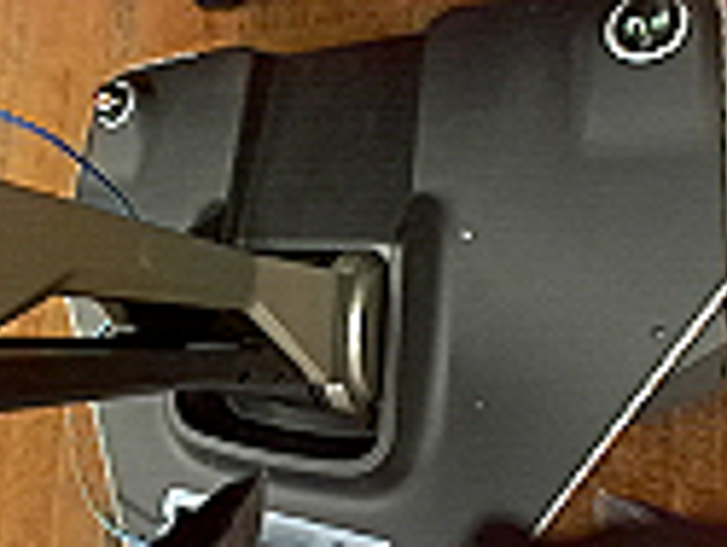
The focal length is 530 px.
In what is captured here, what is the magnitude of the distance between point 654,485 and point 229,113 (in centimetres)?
63.9

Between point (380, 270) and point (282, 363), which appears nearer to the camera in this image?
point (282, 363)

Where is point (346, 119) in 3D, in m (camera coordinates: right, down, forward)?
(-0.018, -0.153, 0.522)

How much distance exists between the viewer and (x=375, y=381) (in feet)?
1.238

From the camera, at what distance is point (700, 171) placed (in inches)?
14.75

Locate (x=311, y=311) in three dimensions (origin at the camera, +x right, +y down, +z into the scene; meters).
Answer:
(-0.031, 0.023, 0.315)

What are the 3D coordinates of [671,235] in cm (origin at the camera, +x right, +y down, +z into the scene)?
(21.4, -2.6, 37.2)

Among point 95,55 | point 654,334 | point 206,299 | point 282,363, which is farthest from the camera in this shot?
point 95,55

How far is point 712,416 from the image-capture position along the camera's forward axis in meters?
0.611

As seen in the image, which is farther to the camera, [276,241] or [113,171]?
[113,171]

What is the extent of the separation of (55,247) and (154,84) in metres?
0.475

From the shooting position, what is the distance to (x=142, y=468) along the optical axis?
1.597 ft

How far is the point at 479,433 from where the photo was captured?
38.1 centimetres

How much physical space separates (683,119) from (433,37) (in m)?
0.211

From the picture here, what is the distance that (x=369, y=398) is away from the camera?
14.52 inches

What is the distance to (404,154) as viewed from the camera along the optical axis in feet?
1.573

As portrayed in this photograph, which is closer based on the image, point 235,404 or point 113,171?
point 235,404

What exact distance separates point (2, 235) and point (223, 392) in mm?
359

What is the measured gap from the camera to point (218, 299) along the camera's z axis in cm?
25.3

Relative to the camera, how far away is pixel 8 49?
110.6 cm

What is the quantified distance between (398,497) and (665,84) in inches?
14.29

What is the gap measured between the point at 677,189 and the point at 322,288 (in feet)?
0.858

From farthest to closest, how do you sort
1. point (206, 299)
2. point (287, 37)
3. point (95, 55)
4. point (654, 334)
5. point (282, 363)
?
1. point (95, 55)
2. point (287, 37)
3. point (654, 334)
4. point (282, 363)
5. point (206, 299)
